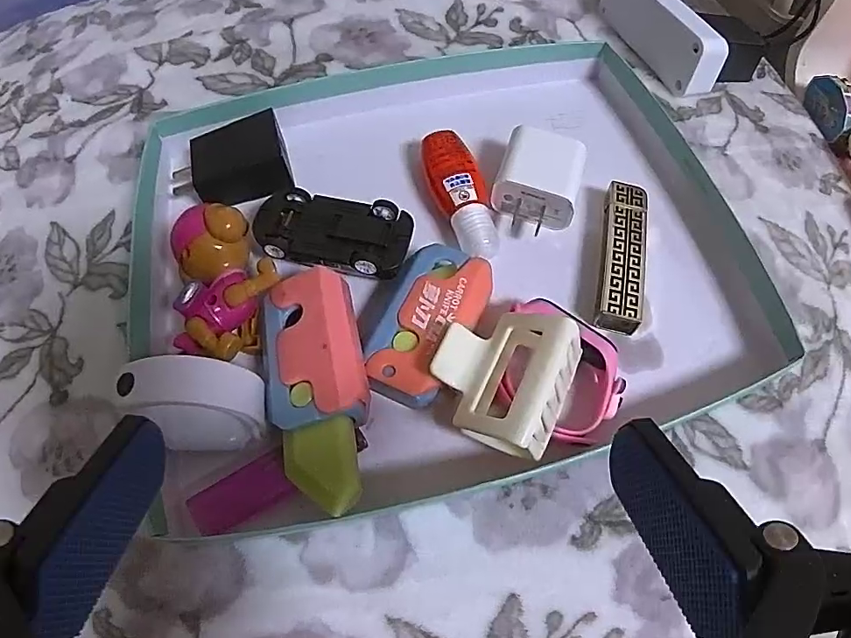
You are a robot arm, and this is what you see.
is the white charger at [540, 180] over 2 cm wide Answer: yes
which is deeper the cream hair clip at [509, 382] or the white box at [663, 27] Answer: The white box, by depth.
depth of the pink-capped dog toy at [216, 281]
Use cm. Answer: The depth is 23.1 cm.
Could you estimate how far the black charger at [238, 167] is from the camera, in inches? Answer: Its depth is about 10.5 in.
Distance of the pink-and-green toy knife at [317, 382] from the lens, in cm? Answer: Looks like 19.8 cm.
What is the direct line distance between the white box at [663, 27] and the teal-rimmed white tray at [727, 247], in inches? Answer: Somewhere around 6.8 in.
